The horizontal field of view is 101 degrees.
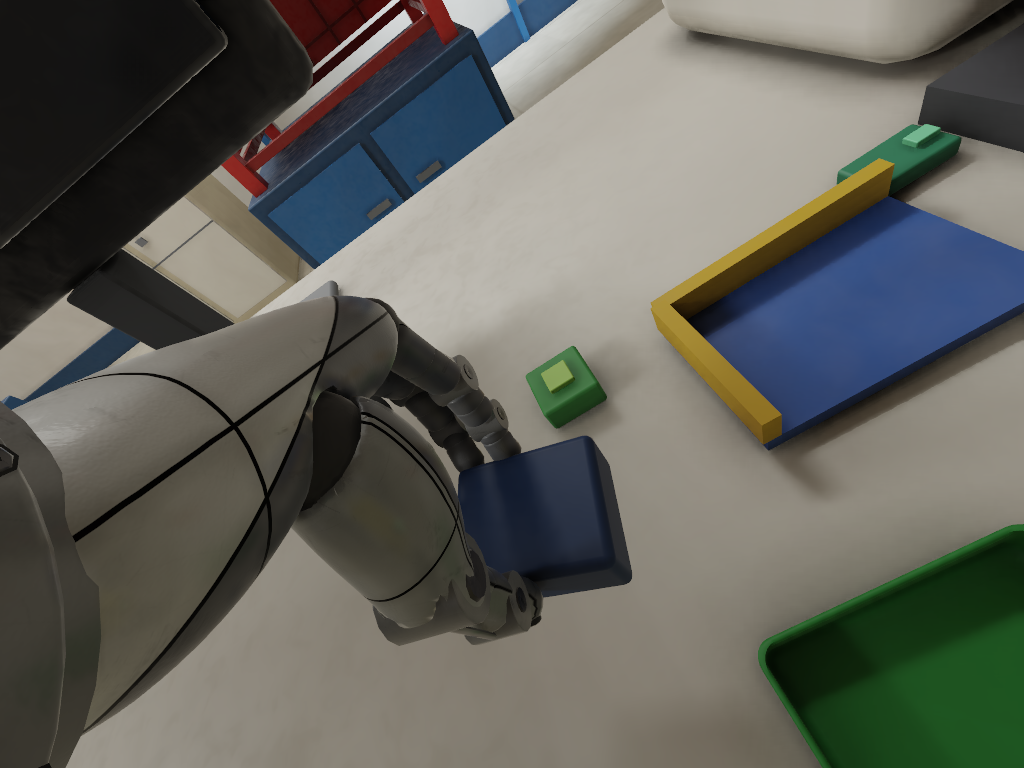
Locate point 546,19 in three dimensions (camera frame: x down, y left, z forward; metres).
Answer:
(-2.951, -0.279, 3.402)

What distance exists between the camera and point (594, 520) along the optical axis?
158mm

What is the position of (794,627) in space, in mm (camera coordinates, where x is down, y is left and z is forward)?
(113, -131, 194)

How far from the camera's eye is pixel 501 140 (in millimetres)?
703

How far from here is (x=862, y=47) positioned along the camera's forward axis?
0.369 metres

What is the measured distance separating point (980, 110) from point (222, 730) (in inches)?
29.28

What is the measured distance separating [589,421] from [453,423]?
0.536ft

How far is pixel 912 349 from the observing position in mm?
245

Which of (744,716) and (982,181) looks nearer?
(744,716)

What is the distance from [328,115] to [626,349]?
2.306 meters

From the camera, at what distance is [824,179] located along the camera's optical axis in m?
0.353

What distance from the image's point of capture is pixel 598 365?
36.2cm

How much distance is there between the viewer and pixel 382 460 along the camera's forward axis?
0.083 meters

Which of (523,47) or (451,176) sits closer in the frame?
(451,176)

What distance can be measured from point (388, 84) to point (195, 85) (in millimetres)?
1721

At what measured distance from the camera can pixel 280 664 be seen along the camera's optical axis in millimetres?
353

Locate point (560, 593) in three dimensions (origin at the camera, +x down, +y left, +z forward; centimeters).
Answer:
(8.7, -2.0, 17.4)

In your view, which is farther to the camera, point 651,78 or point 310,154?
point 310,154

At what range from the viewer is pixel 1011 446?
21.3cm

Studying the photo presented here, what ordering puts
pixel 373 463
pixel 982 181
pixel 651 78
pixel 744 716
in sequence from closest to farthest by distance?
pixel 373 463 → pixel 744 716 → pixel 982 181 → pixel 651 78

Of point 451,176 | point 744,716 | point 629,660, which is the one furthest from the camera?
point 451,176

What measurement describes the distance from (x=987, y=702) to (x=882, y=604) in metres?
0.042

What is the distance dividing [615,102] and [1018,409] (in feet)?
1.851
